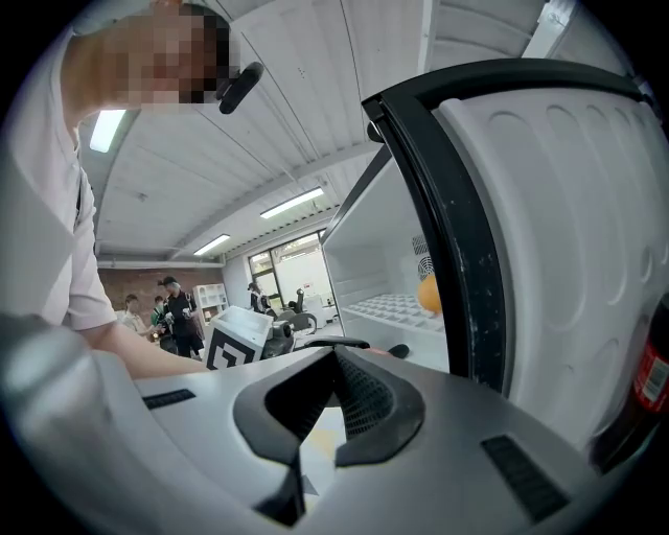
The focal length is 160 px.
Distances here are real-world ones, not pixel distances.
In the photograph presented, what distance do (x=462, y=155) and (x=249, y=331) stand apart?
221 millimetres

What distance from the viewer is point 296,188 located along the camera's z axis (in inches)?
102.13

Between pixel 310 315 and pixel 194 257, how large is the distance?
3.48m

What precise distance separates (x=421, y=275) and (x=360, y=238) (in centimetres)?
19.1

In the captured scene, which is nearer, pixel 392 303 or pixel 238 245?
pixel 392 303

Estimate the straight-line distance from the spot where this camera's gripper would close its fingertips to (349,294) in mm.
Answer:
366

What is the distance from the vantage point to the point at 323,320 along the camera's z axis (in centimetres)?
354.2

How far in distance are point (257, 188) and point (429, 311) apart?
9.384ft

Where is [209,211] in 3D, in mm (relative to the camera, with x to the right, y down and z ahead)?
(-2319, -1031, 2360)

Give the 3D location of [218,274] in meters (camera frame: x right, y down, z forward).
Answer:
(-3.295, 0.190, 3.866)

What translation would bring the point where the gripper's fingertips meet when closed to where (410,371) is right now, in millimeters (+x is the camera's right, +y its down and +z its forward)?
(43, -2, -42)

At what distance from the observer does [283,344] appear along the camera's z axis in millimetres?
173

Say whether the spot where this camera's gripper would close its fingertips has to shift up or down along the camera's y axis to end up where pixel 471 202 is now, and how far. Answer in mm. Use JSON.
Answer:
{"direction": "up", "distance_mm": 88}

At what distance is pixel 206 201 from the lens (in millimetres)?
2067

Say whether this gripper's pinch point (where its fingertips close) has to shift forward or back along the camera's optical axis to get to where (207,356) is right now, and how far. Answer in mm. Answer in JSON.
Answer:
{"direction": "forward", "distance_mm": 21}

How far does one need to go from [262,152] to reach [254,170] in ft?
1.22

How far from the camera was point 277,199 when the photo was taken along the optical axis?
272.8 centimetres

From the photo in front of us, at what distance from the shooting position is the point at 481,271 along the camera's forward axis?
64 mm

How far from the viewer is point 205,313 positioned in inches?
132.13

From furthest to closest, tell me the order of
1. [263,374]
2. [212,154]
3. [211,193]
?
[211,193] → [212,154] → [263,374]

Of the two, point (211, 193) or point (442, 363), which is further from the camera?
point (211, 193)

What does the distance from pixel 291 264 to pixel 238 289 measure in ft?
5.28

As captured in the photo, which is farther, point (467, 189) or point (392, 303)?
point (392, 303)

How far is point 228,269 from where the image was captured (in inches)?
148.47

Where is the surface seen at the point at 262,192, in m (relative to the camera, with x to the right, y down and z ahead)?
(-1.172, -1.205, 2.271)

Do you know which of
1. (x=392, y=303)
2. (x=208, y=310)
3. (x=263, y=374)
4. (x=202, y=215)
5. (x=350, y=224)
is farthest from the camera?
(x=208, y=310)

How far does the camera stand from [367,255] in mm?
499
